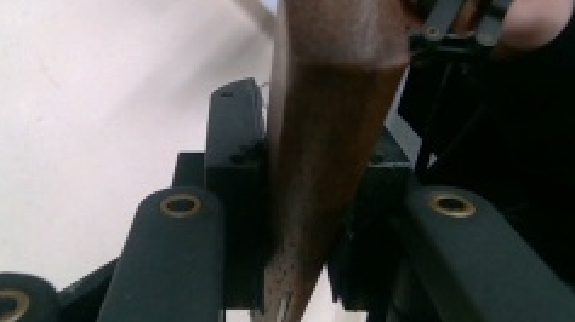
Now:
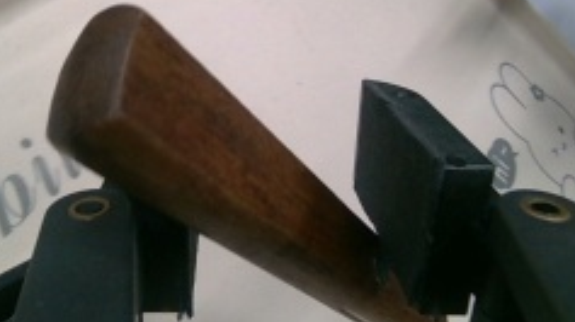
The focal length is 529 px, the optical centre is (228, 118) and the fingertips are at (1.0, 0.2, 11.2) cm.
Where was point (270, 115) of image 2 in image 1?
[6, 152]
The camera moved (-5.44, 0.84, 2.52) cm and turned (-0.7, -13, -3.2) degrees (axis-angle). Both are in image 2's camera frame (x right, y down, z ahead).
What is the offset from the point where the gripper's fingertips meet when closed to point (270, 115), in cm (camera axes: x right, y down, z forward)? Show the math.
In image 1: (6, 152)
Lens distortion: small
With the camera's turn undone = (6, 152) rotated by (0.7, 13, 3.2) degrees = (136, 135)
Parallax in x = 136 - 270 = -134 px
Pixels from centre = 136 - 228 = -92 px
Depth = (focal length * move right - pixels from centre * move ahead) / parallax = (529 * (-5.44) - (-92) * 2.52) / (-134) = (-2877.76 - (-231.84)) / (-134) = -2645.92 / (-134) = 19.7 cm
Right of the camera = (x - centre x) * depth / focal length = (270 - 228) * 19.7 / 529 = 1.6 cm
Down from the camera = (y - centre y) * depth / focal length = (115 - 118) * 19.7 / 529 = -0.1 cm
From the fingertips = (right, down, depth) - fingertips = (1.6, -0.1, 19.7) - (1.0, 0.2, 11.2) = (0.6, -0.3, 8.5) cm
If I closed now, would that point be between the fingertips? no
